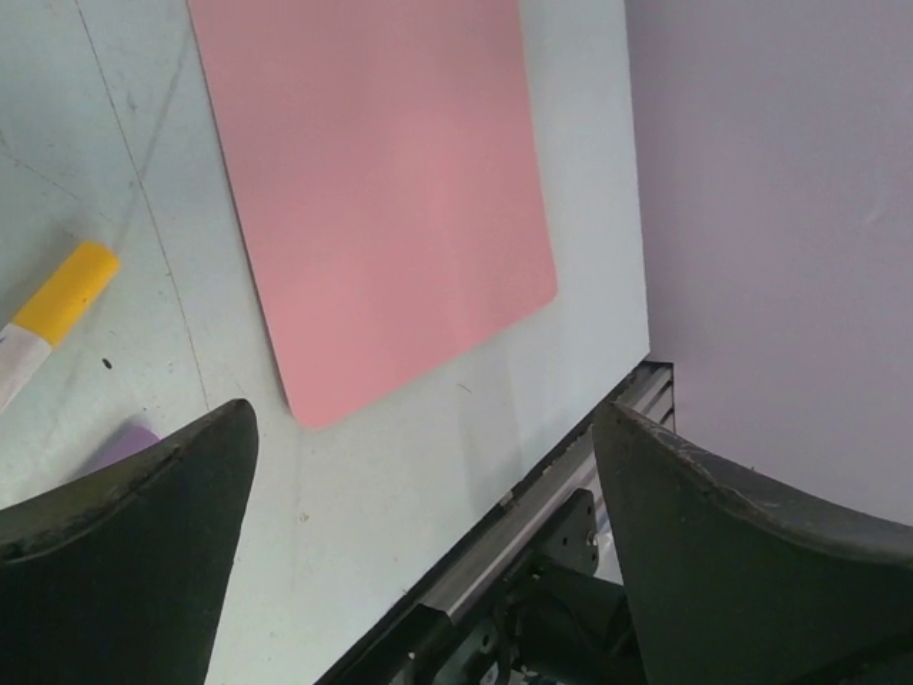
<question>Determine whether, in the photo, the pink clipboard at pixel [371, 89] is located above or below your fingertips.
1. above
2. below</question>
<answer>1</answer>
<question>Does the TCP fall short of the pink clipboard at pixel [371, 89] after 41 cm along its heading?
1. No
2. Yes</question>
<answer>1</answer>
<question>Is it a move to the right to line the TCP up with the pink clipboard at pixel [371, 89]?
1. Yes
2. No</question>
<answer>2</answer>
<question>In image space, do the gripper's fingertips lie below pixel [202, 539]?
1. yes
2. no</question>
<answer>2</answer>
